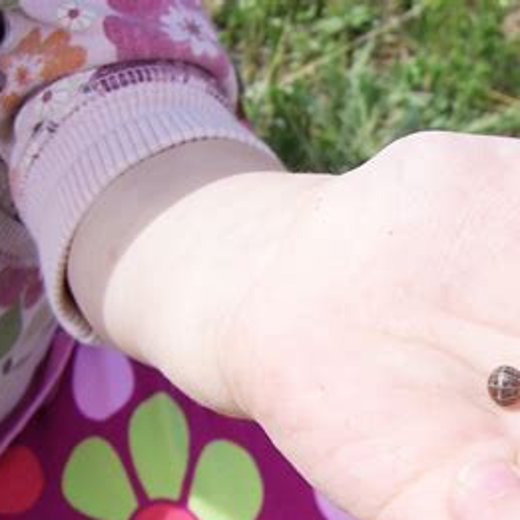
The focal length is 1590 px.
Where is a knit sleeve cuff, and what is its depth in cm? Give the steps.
Pixel: (102, 162)
Opposite edges: (36, 242), (188, 82)
Apparent span = √((188 − 36)² + (242 − 82)²) = 221 px
True span ≈ 5.2 cm
Depth = focal length × true span / apparent span = 1590 × 5.2 / 221 = 37.4 cm
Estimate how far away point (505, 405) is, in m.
0.31
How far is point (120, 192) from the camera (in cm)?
36.7
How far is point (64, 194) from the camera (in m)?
0.37
